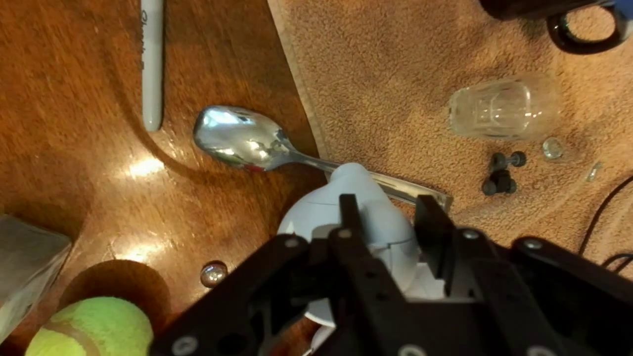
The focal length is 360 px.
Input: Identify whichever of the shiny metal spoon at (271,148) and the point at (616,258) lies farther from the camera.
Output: It's the point at (616,258).
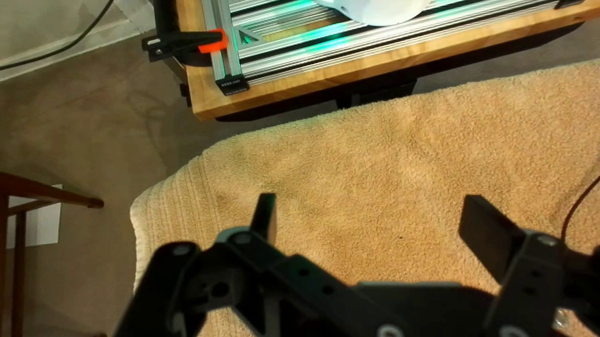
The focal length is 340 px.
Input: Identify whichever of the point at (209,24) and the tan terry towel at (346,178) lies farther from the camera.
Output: It's the point at (209,24).
